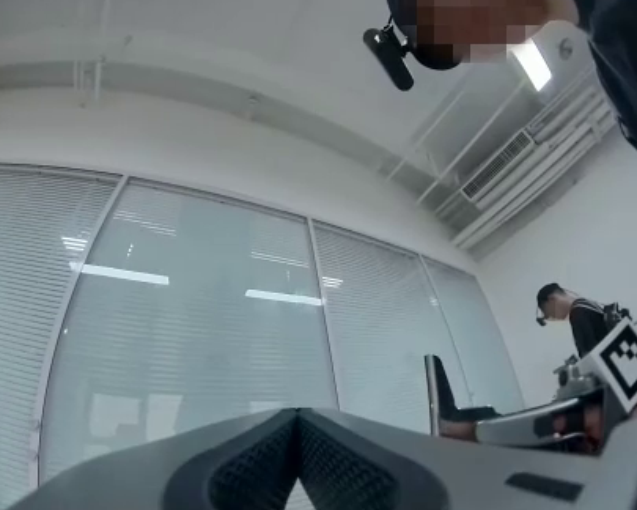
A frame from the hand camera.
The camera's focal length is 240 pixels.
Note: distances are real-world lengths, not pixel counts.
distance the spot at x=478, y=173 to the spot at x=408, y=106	1.15 meters.
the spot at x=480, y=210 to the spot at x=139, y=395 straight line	3.51 meters.
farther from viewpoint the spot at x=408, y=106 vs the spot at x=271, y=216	The spot at x=408, y=106.
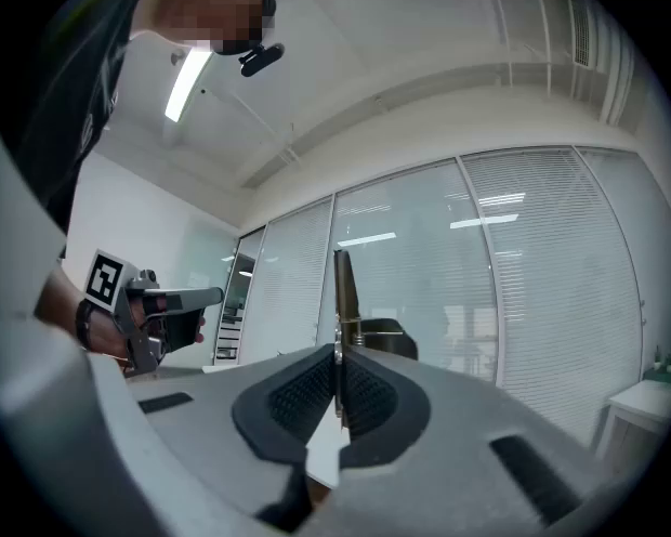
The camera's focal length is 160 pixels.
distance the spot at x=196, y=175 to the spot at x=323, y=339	3.82 meters.
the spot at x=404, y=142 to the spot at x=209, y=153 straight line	3.43 meters.
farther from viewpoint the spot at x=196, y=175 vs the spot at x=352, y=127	The spot at x=196, y=175.
